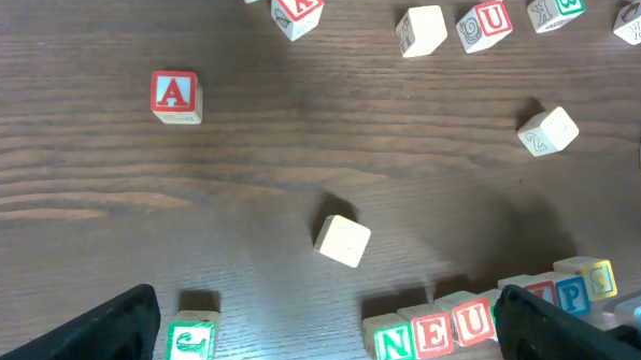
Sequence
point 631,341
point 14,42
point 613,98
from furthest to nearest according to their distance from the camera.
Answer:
point 613,98 > point 14,42 > point 631,341

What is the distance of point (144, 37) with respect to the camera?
0.920 ft

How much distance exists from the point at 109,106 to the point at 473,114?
30.9cm

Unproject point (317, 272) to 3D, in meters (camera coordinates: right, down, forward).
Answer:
(-0.002, 0.074, 0.280)

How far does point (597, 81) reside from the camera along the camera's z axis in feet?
1.151

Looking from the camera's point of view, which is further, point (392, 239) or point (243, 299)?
point (392, 239)

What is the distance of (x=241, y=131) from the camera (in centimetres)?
28.4

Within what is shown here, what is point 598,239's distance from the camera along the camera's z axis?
1.075 ft

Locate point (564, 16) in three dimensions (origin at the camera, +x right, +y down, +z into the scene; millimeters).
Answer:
(226, -152, 320)

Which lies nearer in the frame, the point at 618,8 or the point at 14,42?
the point at 14,42

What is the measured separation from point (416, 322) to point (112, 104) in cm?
28.5

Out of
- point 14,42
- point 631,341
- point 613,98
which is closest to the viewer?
point 631,341

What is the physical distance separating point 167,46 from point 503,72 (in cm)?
30.5

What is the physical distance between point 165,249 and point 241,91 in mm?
138

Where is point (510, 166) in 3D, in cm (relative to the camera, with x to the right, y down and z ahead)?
(17.6, -1.3, 32.1)

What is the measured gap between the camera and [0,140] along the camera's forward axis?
0.833ft

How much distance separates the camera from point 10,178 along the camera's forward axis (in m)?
0.252

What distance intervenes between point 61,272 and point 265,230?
0.147m

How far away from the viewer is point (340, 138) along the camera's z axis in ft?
0.975

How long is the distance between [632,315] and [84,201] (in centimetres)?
36.4

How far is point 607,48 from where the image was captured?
1.174 feet

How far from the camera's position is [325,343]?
0.274 m

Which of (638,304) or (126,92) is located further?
(126,92)
